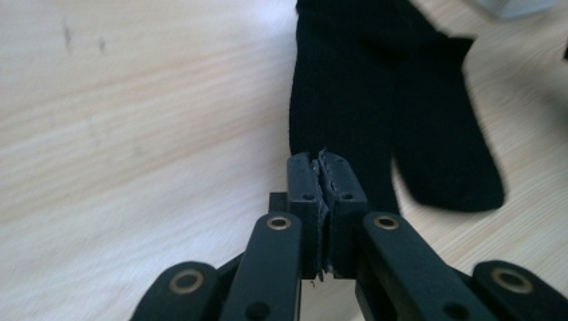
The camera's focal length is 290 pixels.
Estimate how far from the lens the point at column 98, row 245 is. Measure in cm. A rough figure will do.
15 cm.
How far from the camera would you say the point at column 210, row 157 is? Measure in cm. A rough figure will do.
18 cm.
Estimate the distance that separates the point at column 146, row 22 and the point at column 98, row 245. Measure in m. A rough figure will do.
0.18 m.
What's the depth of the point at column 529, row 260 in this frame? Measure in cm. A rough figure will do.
17 cm.
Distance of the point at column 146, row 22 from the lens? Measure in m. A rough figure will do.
0.23 m.
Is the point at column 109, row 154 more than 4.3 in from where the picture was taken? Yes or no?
Yes.
